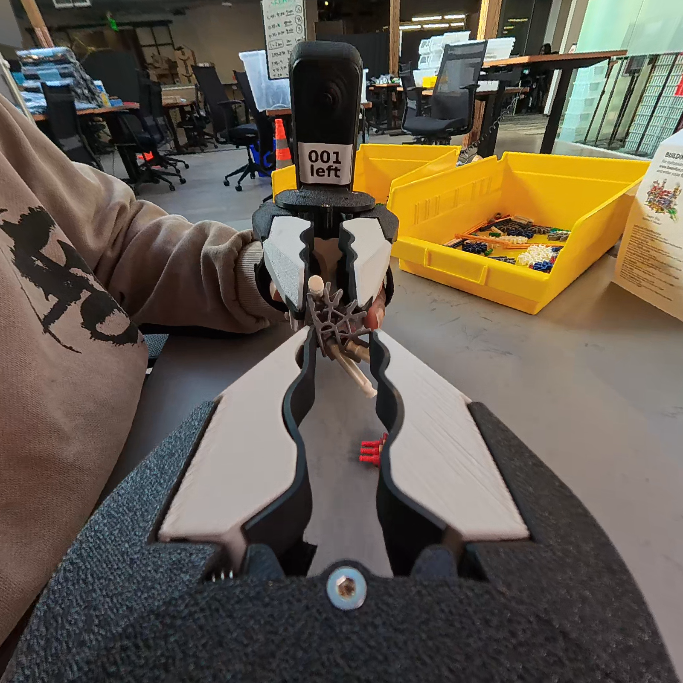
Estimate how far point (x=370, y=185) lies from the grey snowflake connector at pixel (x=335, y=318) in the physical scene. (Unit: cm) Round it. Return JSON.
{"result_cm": 70}
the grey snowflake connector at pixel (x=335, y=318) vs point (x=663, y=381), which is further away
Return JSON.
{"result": "point (x=663, y=381)"}
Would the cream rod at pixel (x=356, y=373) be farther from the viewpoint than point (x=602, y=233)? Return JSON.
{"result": false}
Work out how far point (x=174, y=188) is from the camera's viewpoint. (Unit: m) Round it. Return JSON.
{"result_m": 4.09}
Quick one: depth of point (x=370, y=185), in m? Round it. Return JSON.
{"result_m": 0.77}
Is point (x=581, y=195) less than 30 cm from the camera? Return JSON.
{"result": false}
